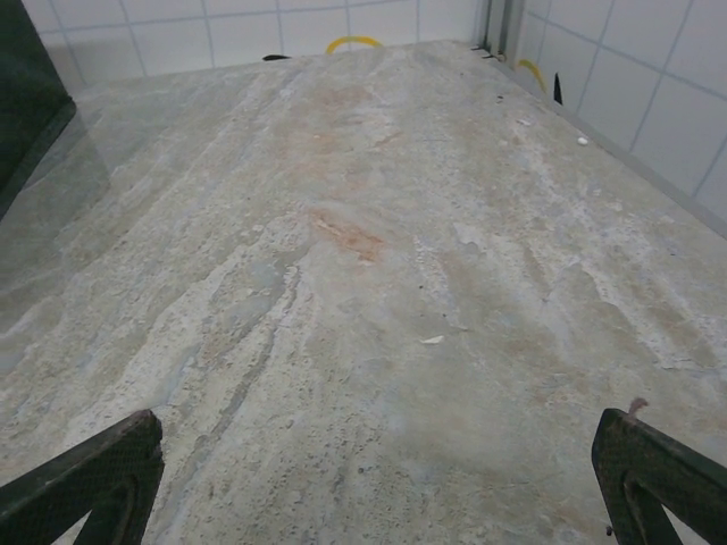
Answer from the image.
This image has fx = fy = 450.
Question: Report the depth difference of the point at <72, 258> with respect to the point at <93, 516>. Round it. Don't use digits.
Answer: six inches

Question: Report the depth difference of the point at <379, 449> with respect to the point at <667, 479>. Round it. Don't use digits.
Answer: three inches

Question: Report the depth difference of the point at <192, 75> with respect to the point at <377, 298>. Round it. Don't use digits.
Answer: nine inches

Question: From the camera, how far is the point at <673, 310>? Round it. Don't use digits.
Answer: seven inches

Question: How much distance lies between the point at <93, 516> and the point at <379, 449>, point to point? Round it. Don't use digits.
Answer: three inches

